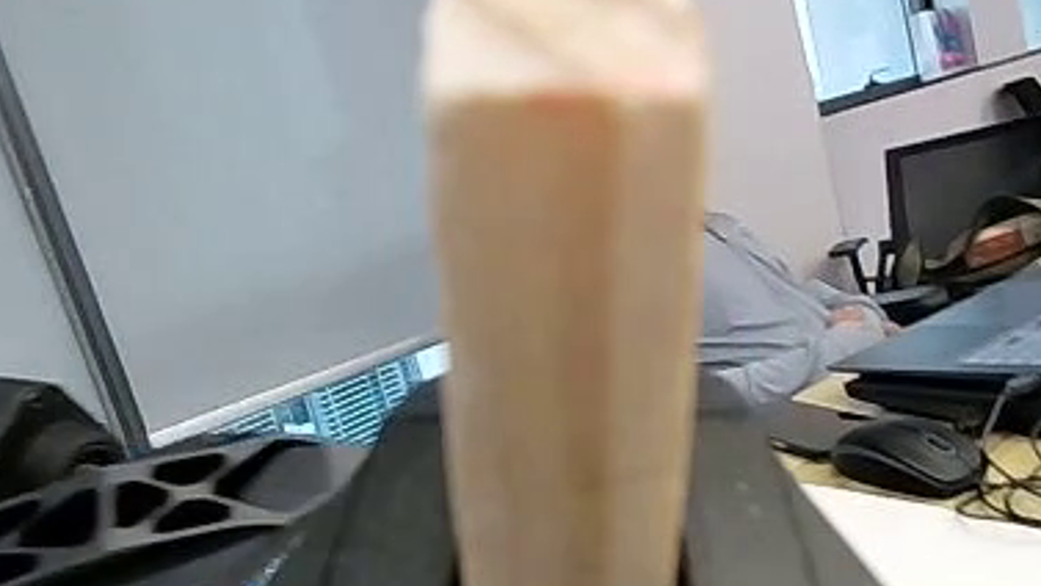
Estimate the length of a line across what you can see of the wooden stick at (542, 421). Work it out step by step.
Actual span ≈ 1.7 cm
Edge pixels: (448, 421), (691, 421)
Span in pixels = 691 - 448 = 243 px
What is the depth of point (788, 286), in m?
1.302
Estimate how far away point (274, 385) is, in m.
1.469
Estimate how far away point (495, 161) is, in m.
0.048
